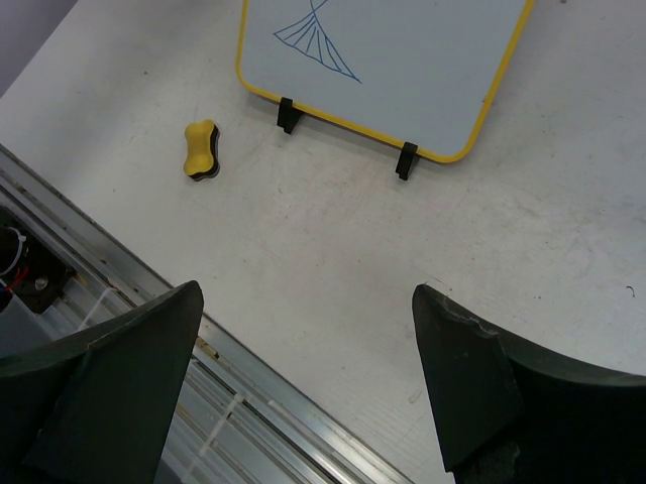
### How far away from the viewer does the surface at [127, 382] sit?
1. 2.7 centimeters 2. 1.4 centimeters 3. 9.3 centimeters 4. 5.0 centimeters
3

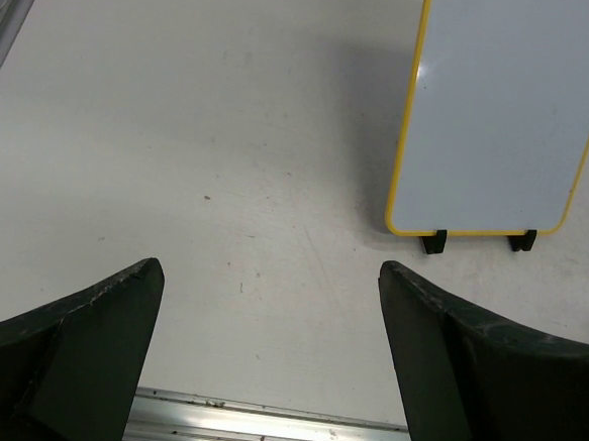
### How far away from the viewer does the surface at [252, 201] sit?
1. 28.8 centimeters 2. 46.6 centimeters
2

